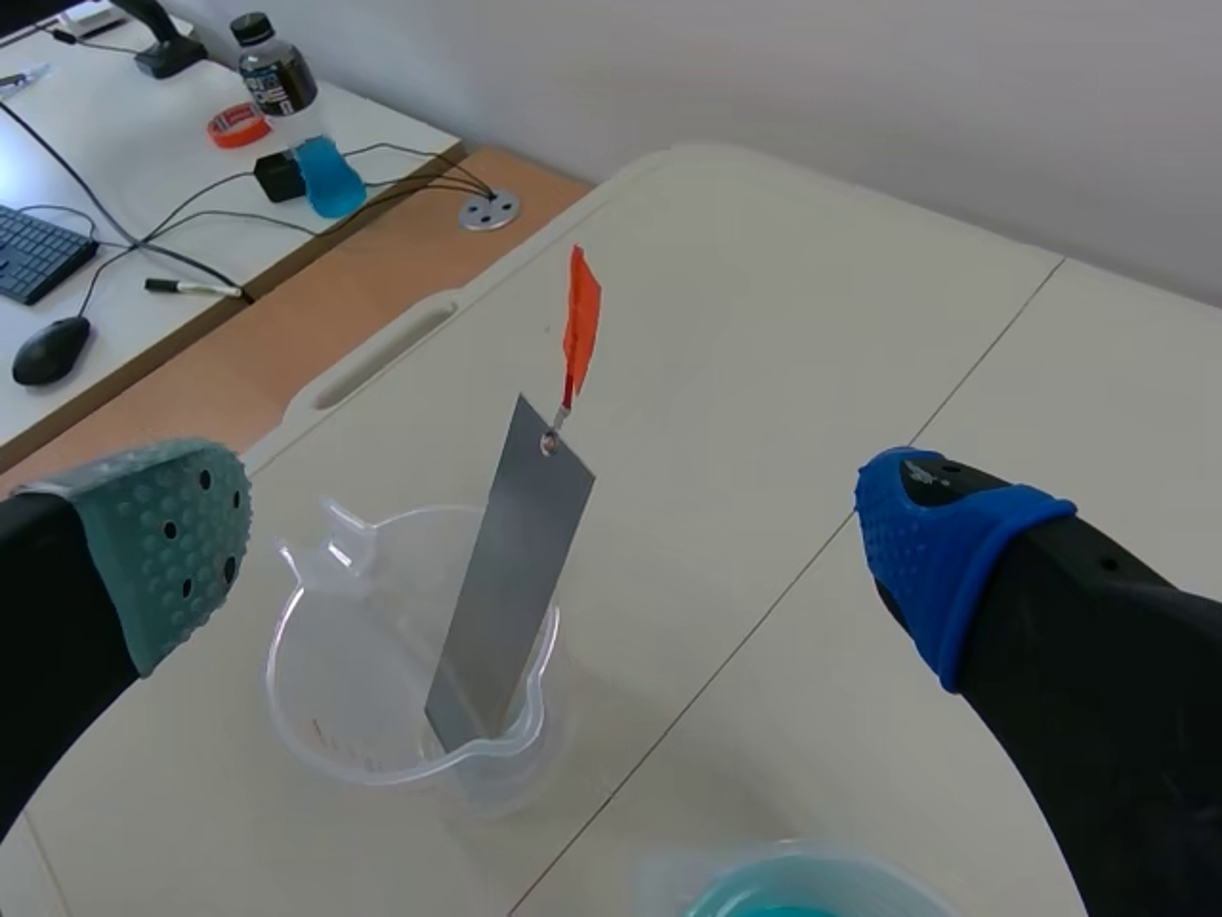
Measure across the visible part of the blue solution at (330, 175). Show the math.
Physical size ~ 6.0 cm
Opposite edges: (306, 188), (350, 166)
Size in the image = sqrt((350 - 306)**2 + (188 - 166)**2) = 49 px
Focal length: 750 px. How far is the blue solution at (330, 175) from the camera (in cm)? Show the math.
Depth = focal length * physical size / size in the image = 750 * 6.0 / 49 = 91.8 cm
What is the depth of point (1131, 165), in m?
0.482
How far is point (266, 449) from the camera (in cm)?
40.8
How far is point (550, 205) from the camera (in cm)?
87.9
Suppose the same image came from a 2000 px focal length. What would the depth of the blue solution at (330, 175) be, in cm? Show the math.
Depth = focal length * physical size / size in the image = 2000 * 6.0 / 49 = 244.9 cm
